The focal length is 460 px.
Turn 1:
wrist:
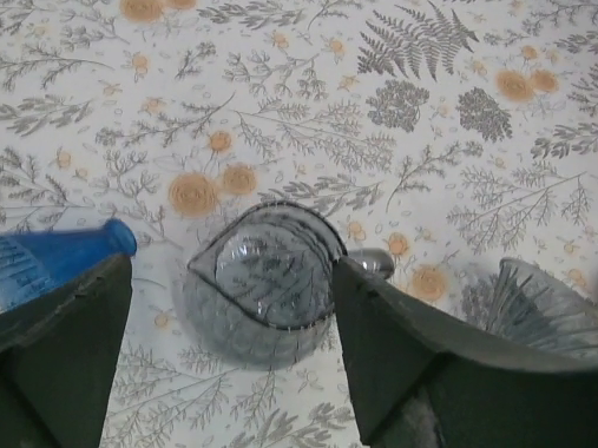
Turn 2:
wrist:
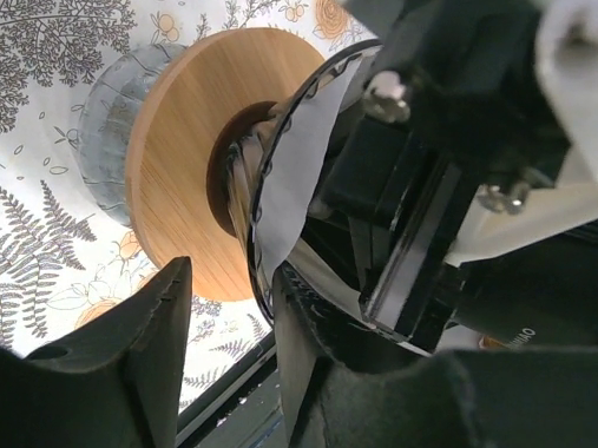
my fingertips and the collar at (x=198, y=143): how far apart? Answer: It measures 53 millimetres.
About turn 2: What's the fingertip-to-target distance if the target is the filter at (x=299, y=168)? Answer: About 39 millimetres.
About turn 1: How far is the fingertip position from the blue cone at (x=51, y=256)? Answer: approx 156 millimetres
